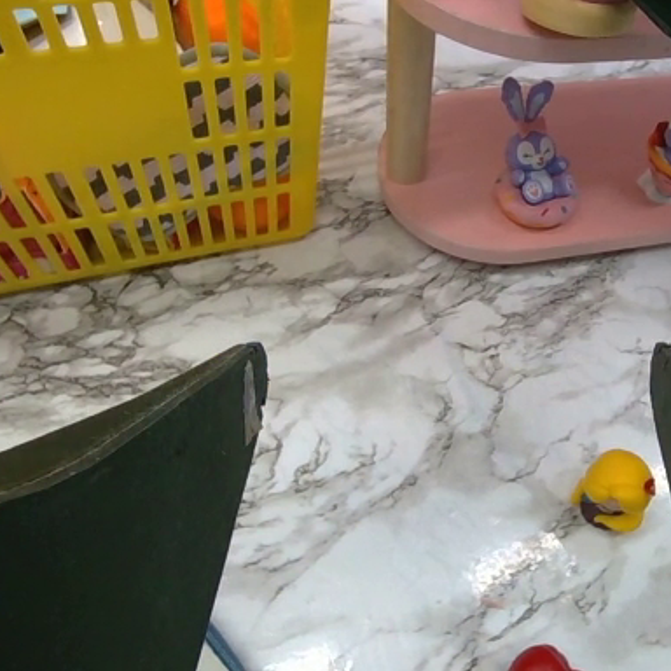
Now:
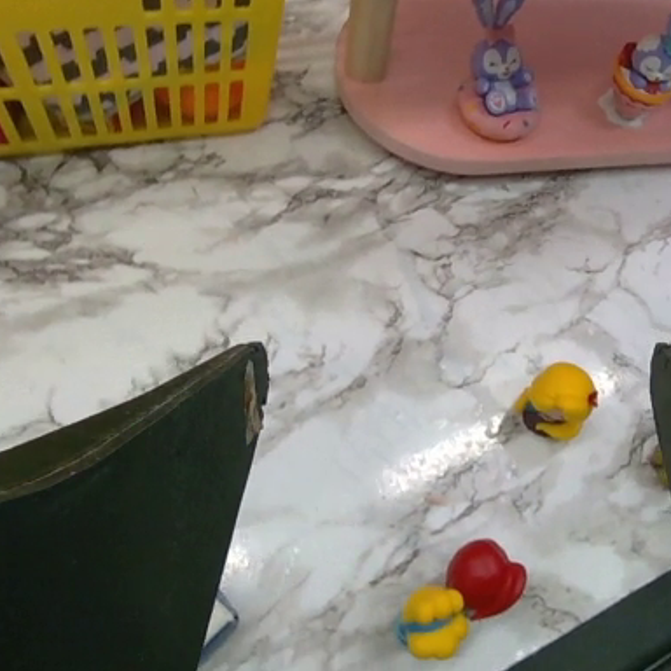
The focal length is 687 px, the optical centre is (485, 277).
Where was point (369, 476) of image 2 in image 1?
[423, 579]
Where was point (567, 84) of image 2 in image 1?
[604, 168]
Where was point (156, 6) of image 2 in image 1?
[205, 133]
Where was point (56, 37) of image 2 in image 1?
[118, 169]
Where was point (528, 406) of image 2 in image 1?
[584, 497]
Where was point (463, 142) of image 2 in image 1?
[504, 232]
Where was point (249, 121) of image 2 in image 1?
[297, 229]
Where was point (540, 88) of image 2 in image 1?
[576, 174]
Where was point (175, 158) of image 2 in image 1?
[231, 269]
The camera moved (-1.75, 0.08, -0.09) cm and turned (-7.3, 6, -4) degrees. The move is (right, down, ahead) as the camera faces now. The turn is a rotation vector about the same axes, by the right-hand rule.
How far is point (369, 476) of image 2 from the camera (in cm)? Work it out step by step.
Match in image 1: (423, 579)
Lens distortion: small
Without the rotation = (423, 579) rotated by (7.3, -6, 4) degrees = (337, 476)
Shift in x = 337 - 369 = -32 px
Pixels from centre = 337 - 485 = -148 px
Depth = (focal length * move right - pixels from centre * move ahead) / shift = (687 * (-1.75) - (-148) * (-0.09)) / (-32) = (-1202.25 - 13.32) / (-32) = -1215.57 / (-32) = 38.0 cm
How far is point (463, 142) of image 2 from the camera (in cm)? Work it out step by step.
Match in image 1: (504, 232)
Lens distortion: small
Without the rotation = (504, 232) rotated by (7.3, -6, 4) degrees = (438, 142)
Shift in x = 438 - 463 = -25 px
Pixels from centre = 438 - 485 = -47 px
Depth = (focal length * move right - pixels from centre * move ahead) / shift = (687 * (-1.75) - (-47) * (-0.09)) / (-25) = (-1202.25 - 4.23) / (-25) = -1206.48 / (-25) = 48.3 cm
